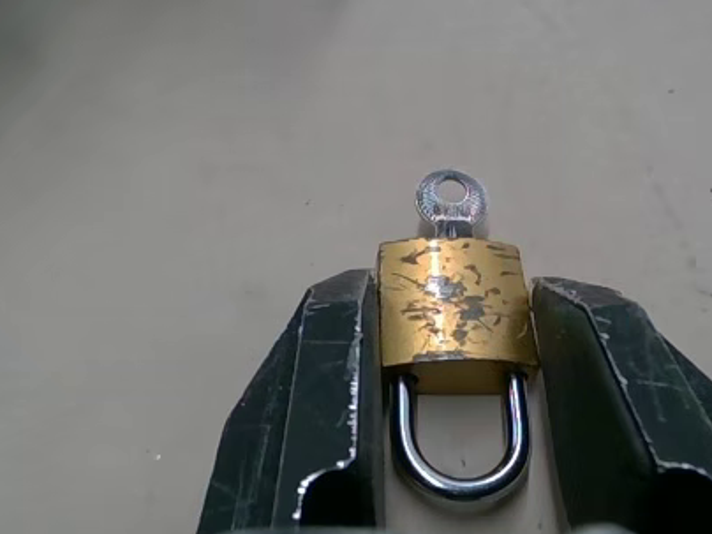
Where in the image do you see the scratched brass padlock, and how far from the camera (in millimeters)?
[453,305], 102 millimeters

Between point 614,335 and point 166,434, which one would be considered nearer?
point 614,335

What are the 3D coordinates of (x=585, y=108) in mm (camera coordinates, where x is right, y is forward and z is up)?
(51, 150, 35)

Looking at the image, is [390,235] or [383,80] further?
[383,80]

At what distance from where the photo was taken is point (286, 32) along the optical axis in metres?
0.156

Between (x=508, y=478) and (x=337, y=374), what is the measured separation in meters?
0.033

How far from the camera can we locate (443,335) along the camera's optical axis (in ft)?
0.324

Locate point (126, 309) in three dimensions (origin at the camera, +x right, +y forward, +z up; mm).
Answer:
(-36, 111, -7)

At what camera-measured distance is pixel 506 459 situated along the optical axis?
0.306 feet

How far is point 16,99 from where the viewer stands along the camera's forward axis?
5.37 inches

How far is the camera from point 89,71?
0.469 feet

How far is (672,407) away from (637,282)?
2.28 inches

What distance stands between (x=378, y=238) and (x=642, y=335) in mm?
55

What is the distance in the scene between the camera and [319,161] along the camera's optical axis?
0.134 meters

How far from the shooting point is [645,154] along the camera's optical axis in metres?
0.142

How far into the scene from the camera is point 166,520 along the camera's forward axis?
0.091m

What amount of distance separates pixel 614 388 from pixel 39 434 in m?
0.076

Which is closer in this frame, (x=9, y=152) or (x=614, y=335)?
(x=614, y=335)
